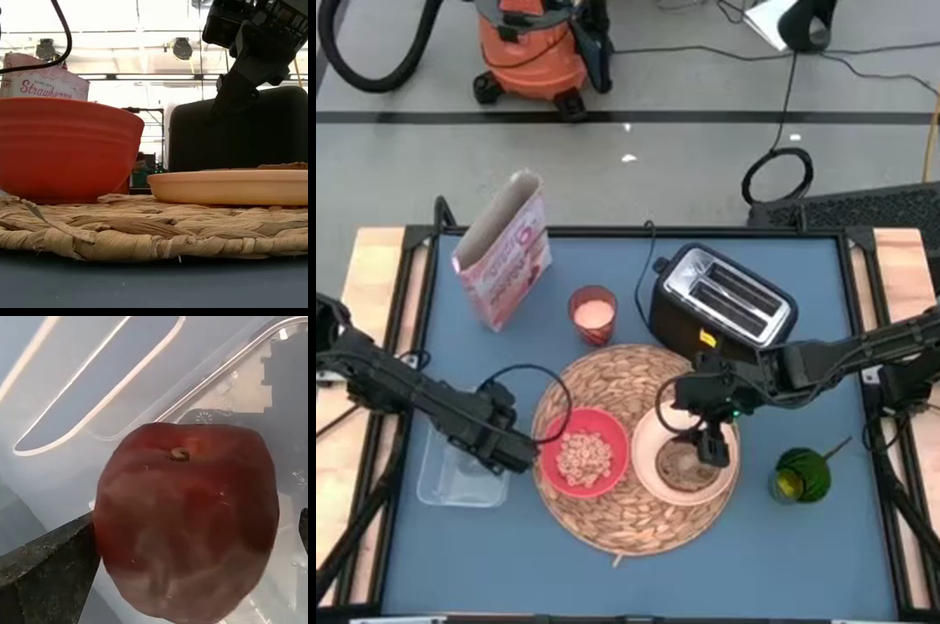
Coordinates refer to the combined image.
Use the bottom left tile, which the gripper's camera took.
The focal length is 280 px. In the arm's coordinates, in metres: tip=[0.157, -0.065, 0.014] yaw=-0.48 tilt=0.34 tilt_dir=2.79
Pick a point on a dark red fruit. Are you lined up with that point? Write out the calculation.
Dark red fruit: at (186, 529)
Spot straight below the gripper: (209, 520)
Gap right in the picture ≈ 0.001 m
Gap up in the picture ≈ 0.014 m (measured parallel to the ground, though from here the point appears below the landing spot)
Picture right, in the arm's axes = (cos(yaw), sin(yaw)) = (cos(-0.48), sin(-0.48)) = (0.887, -0.462)
Picture up, in the arm's axes = (-sin(yaw), cos(yaw)) = (0.462, 0.887)
Move = gap right · picture right + gap up · picture up = 0.001 · (0.887, -0.462) + 0.014 · (0.462, 0.887) = (0.007, 0.012) m
Goal = tip + move = (0.157, -0.065) + (0.007, 0.012) = (0.164, -0.053) m
Length of the move = √(0.007² + 0.012²) = 0.014 m
Lined up (within 0.02 m)? 0.014 < 0.02, so yes
